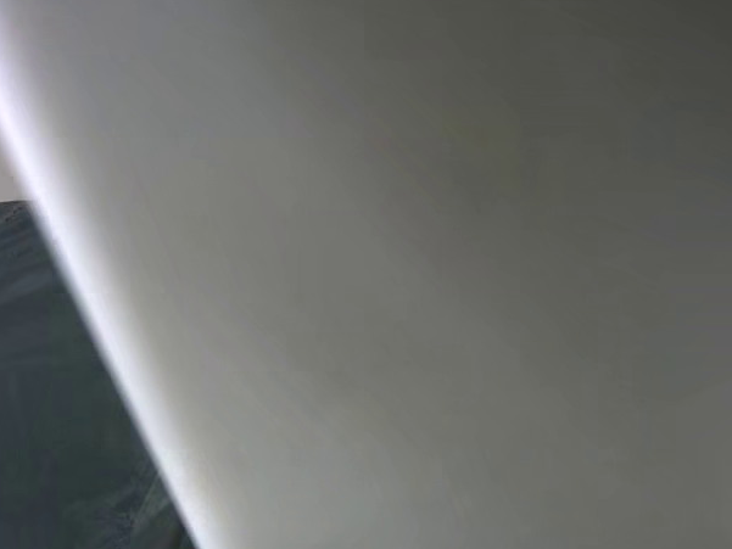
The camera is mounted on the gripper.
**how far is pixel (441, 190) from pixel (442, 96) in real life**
Around 14 mm

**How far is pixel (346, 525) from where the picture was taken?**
Around 95 mm

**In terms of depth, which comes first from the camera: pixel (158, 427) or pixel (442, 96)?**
Pixel (442, 96)

